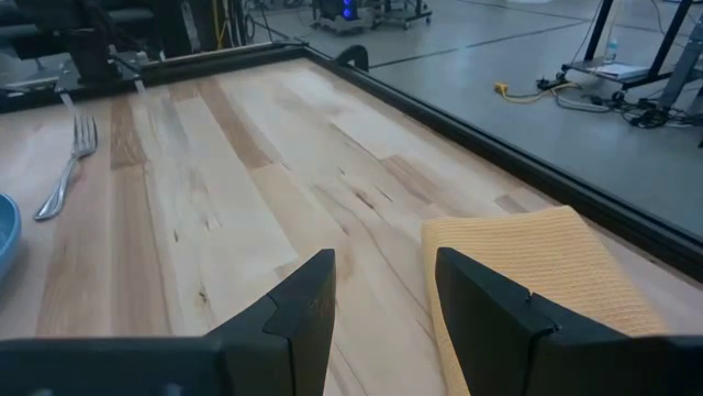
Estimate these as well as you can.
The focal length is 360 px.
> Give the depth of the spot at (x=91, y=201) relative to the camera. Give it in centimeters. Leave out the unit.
34.7
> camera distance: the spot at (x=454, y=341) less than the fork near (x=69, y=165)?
Yes
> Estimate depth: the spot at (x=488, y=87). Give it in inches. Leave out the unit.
115.7
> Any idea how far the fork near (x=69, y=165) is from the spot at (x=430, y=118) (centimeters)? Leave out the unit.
42.7
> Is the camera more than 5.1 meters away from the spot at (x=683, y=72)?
No
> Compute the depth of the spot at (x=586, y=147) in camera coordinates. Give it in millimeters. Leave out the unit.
2105
